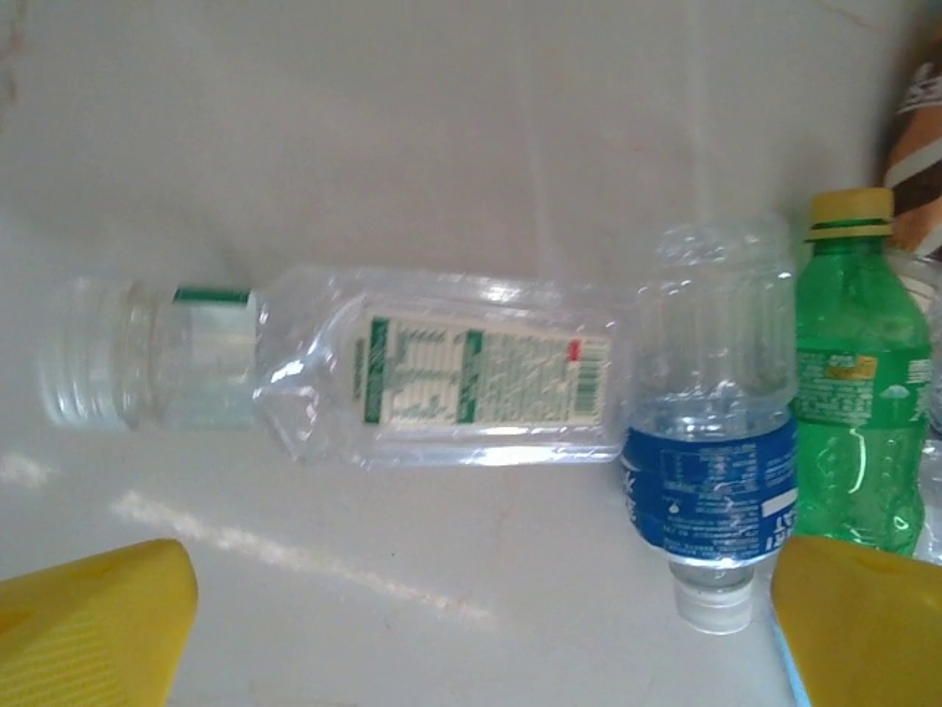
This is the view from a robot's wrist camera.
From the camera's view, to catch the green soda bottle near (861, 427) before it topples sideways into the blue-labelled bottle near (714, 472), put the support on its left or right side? left
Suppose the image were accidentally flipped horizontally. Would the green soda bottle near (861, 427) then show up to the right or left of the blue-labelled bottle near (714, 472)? left
